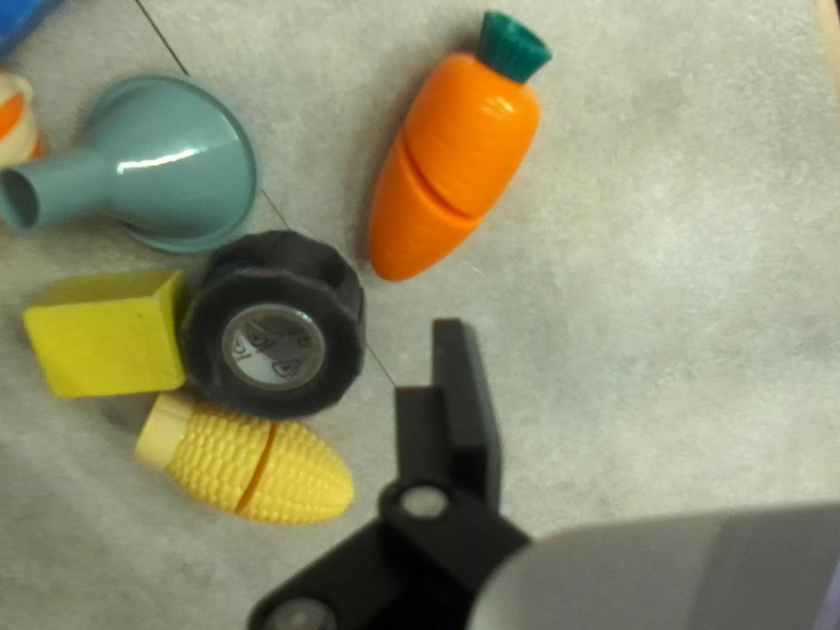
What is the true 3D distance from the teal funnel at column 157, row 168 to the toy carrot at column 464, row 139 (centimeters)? 8.3
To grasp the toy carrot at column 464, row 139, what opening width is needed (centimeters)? 3.3
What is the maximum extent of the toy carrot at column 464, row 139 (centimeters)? 8.0
